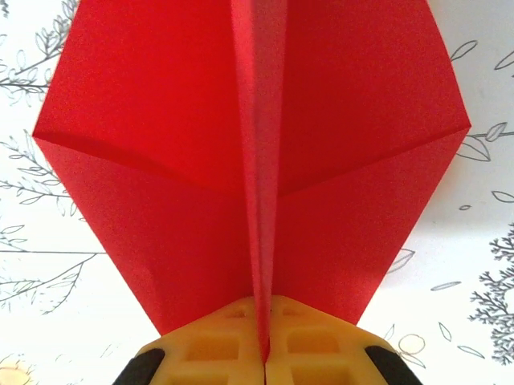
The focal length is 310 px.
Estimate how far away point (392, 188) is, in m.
0.09
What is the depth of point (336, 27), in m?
0.08
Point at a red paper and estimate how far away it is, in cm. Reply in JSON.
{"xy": [227, 139], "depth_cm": 8.3}
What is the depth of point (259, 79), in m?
0.07
